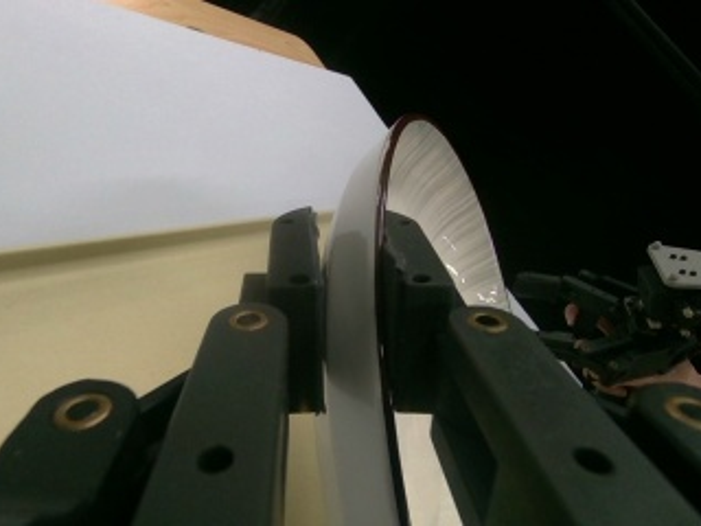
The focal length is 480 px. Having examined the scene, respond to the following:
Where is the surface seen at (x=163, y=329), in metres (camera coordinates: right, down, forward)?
(-0.091, 0.033, 0.225)

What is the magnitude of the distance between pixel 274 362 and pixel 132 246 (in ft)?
0.63

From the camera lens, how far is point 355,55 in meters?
1.42

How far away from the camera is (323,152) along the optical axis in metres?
0.49

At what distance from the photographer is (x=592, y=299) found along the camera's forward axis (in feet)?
1.47

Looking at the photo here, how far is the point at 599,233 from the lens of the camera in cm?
127.1

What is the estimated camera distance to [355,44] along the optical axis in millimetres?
1413

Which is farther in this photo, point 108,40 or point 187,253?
point 108,40

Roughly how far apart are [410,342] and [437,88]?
1373 mm

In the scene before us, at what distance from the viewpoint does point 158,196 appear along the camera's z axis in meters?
0.28

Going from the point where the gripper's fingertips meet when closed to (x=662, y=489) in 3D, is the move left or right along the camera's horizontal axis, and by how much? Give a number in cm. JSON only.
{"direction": "right", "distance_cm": 3.6}

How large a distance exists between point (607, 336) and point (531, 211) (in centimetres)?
96.9

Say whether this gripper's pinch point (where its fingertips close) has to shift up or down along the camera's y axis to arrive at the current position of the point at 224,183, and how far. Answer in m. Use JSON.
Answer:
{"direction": "up", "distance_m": 0.053}

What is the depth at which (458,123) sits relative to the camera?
4.400 ft

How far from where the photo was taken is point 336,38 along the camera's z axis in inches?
56.39

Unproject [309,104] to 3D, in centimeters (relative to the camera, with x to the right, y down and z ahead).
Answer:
(-4.8, -18.3, 54.6)

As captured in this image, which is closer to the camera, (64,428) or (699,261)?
(64,428)

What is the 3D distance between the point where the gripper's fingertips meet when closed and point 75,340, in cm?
14.3

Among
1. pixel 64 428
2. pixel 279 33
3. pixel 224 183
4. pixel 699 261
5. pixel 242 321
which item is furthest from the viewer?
pixel 279 33

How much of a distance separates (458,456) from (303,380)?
0.096 ft

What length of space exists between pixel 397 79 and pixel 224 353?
4.702 feet

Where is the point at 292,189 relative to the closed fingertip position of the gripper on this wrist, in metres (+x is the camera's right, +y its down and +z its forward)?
(-0.045, -0.057, 0.291)

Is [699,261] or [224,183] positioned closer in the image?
[224,183]

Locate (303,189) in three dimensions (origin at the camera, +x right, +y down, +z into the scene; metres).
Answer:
(-0.042, -0.064, 0.412)

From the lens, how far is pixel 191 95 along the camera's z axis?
376 mm

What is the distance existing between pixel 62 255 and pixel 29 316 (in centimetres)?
3.1

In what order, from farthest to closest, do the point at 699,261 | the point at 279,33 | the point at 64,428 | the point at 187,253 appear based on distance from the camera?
the point at 279,33 → the point at 699,261 → the point at 187,253 → the point at 64,428
